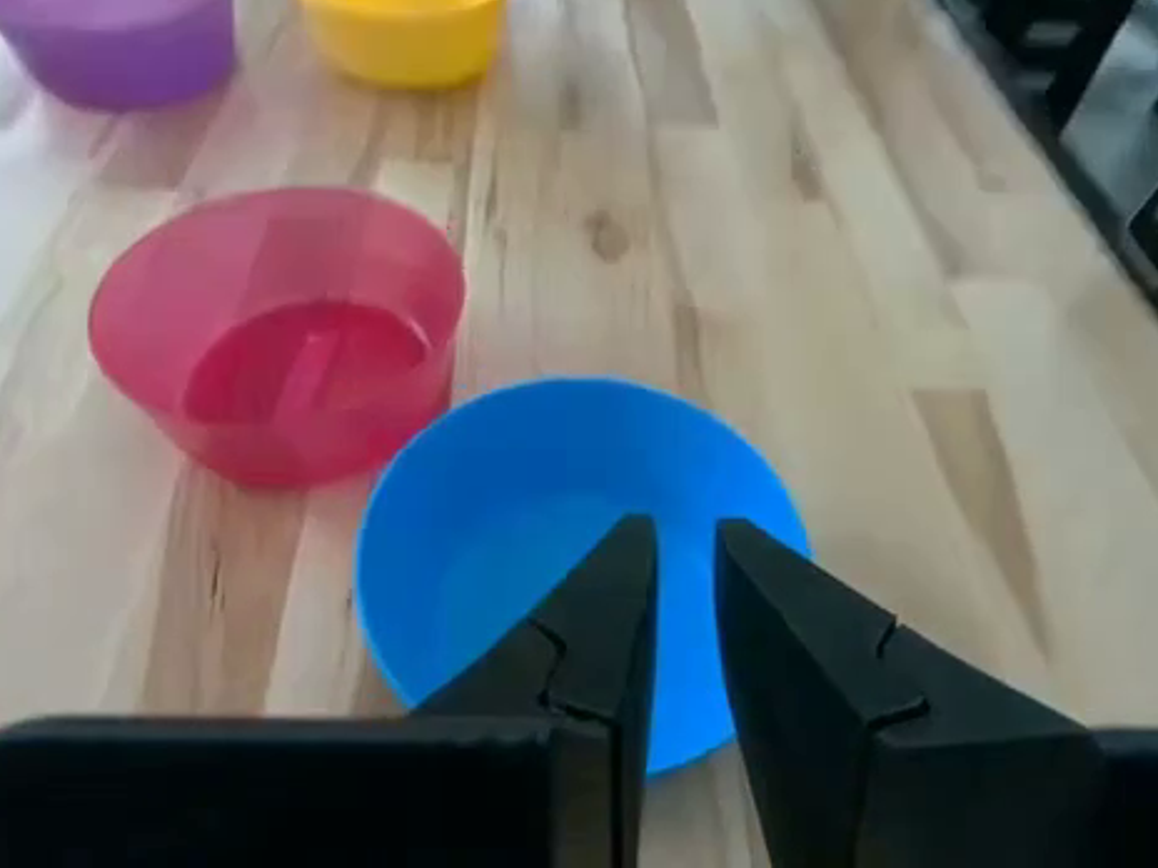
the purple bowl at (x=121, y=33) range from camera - 14.8 inches
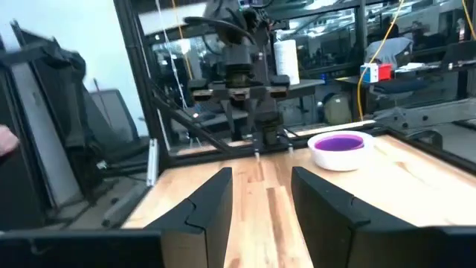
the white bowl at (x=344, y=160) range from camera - 22.1 inches
